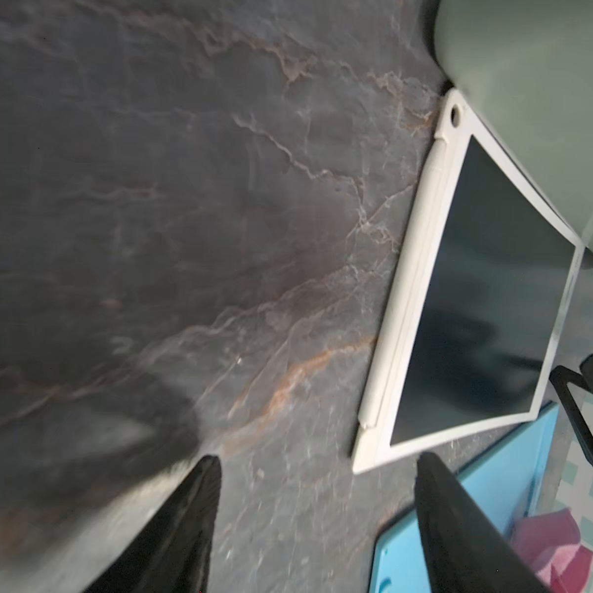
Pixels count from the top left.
### Horizontal and vertical move so the jaws point at the tablet near (491, 252)?
Options: right: 10.0 centimeters; down: 2.1 centimeters | left: 10.0 centimeters; up: 2.1 centimeters | left: 10.0 centimeters; down: 2.1 centimeters | right: 10.0 centimeters; up: 2.1 centimeters
right: 10.0 centimeters; up: 2.1 centimeters

### Determine whether the pink cloth near (544, 542) is within 18 centimeters of the end-effector fingertips.
Options: Yes | No
No

### Along the approach direction, how far is the tablet near (491, 252) past the fingertips?
Options: 6.2 centimeters | 38.4 centimeters | 20.9 centimeters | 11.4 centimeters
11.4 centimeters

